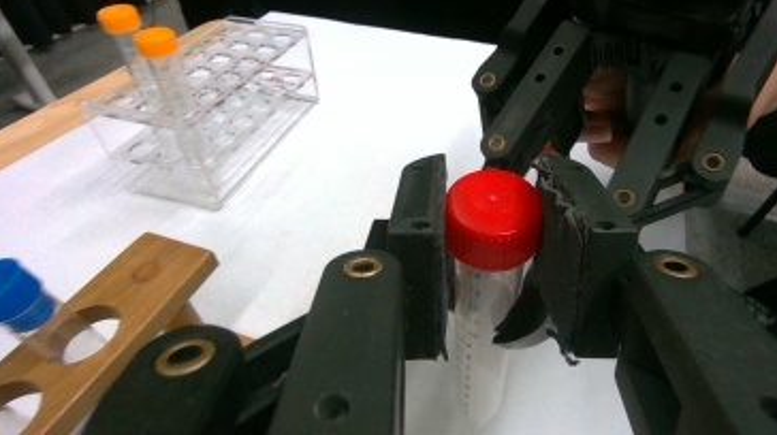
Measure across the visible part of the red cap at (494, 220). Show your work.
True size ~ 2.1 cm
Edges: (494, 171), (494, 269)
Apparent size = 269 - 171 = 98 px
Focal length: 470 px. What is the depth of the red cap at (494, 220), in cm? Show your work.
Distance from the camera = focal length * true size / apparent size = 470 * 2.1 / 98 = 10.1 cm
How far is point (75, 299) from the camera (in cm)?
17.0
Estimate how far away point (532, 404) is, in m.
0.227
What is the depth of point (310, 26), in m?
0.566
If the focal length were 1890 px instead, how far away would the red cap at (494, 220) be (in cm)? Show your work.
Distance from the camera = focal length * true size / apparent size = 1890 * 2.1 / 98 = 40.5 cm
